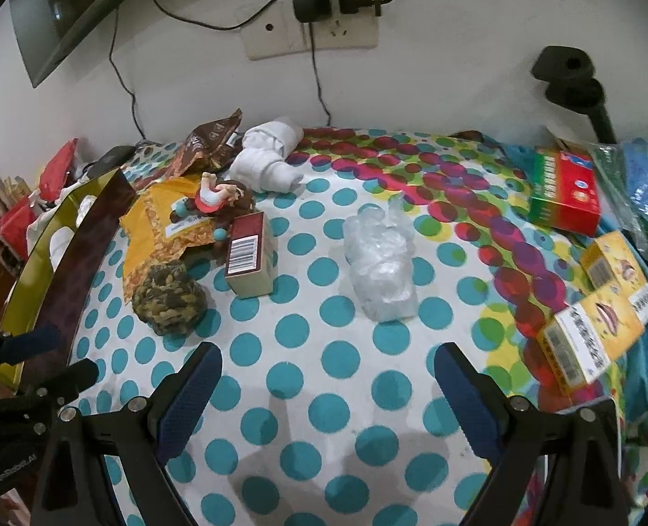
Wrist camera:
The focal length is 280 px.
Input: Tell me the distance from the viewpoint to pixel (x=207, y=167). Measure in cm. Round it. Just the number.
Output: 29
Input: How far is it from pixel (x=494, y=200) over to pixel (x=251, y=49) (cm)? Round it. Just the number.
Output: 35
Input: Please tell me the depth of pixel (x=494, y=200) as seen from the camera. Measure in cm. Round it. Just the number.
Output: 23
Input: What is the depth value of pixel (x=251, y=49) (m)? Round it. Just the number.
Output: 0.29
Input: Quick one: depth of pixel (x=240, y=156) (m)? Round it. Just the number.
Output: 0.26
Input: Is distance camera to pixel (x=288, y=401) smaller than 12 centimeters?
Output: nope
